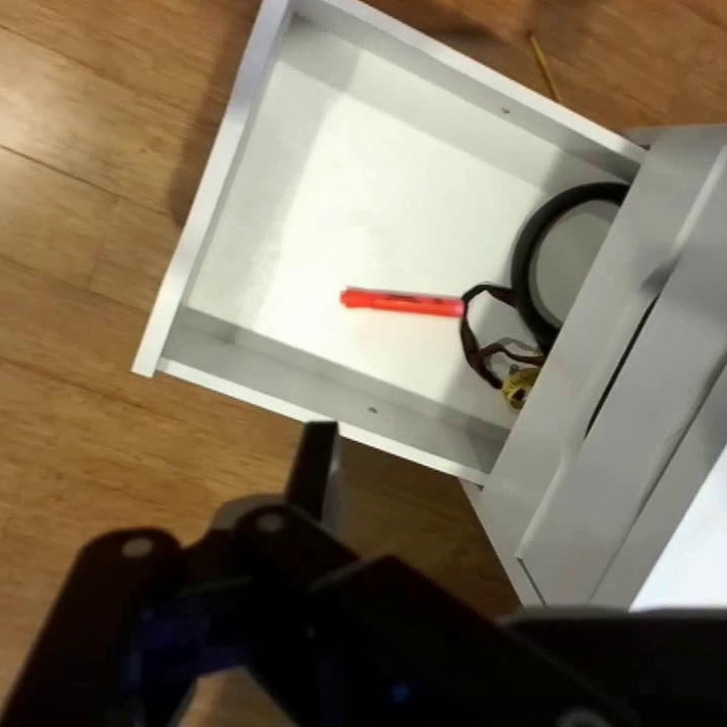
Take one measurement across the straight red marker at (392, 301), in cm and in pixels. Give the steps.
Actual span ~ 12.2 cm
Edge pixels: (340, 296), (463, 309)
Apparent span = sqrt((463 - 340)**2 + (309 - 296)**2) = 124 px
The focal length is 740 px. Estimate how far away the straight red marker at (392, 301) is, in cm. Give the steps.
Depth = focal length * actual span / apparent span = 740 * 12.2 / 124 = 72.8 cm
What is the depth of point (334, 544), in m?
0.109
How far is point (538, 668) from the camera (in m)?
0.076
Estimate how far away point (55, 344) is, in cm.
103.4
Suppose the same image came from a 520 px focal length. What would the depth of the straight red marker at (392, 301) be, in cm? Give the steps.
Depth = focal length * actual span / apparent span = 520 * 12.2 / 124 = 51.2 cm
